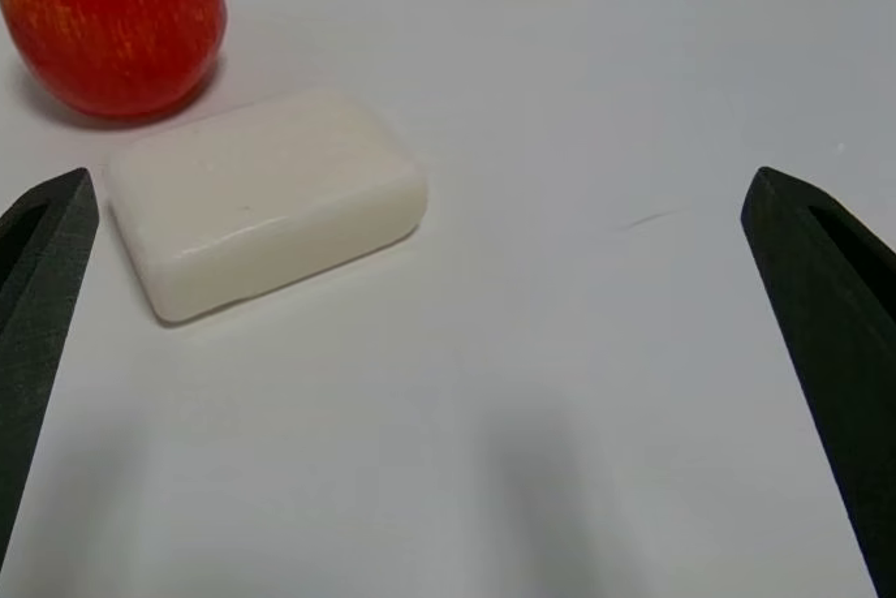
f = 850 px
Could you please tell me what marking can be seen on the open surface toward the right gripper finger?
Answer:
There is a thin, dark, slightly curved line on the surface.
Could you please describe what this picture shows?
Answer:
A white, soap-like bar and a partly visible red apple rest on a pale surface between two dark gripper fingers.
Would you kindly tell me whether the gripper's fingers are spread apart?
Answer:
Yes, the gripper's fingers are spread apart.
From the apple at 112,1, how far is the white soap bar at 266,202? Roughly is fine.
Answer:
9 cm
